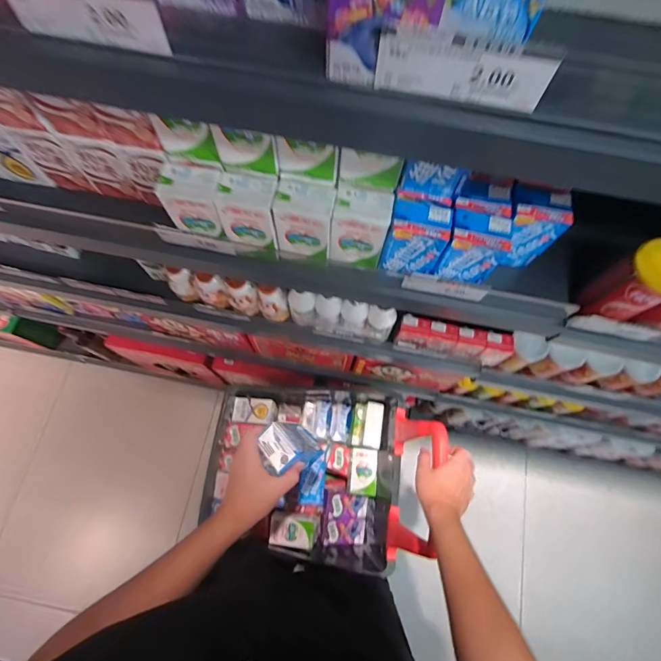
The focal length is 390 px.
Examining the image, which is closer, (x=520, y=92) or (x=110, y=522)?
(x=520, y=92)

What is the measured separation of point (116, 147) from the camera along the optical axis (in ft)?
1.470

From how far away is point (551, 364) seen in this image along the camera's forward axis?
73.5 centimetres

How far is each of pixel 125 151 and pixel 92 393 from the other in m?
1.517

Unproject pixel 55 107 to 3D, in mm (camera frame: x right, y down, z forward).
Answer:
(-299, -242, 426)

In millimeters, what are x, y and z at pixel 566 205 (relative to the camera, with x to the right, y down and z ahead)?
(262, -139, 437)

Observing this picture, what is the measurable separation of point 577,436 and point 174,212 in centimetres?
128.4

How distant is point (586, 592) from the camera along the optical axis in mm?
1584

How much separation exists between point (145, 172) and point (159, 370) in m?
1.060

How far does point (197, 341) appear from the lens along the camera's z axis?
1.101 meters

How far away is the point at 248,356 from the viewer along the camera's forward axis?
3.763ft

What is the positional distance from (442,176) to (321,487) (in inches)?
34.02

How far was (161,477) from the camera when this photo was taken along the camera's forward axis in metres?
1.599

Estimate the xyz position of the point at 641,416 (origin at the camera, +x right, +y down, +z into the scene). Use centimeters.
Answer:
(81.7, 22.6, 103.0)

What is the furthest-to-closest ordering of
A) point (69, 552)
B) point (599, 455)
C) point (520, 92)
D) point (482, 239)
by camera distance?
1. point (69, 552)
2. point (599, 455)
3. point (482, 239)
4. point (520, 92)

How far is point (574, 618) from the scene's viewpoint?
1.574 meters

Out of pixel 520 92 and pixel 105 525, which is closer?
pixel 520 92

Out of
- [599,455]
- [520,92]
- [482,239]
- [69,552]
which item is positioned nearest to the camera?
[520,92]

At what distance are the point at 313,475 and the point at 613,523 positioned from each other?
1.381m

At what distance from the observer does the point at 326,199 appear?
16.94 inches

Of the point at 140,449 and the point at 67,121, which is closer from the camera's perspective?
the point at 67,121

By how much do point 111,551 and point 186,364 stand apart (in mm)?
868

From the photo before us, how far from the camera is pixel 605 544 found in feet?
5.279
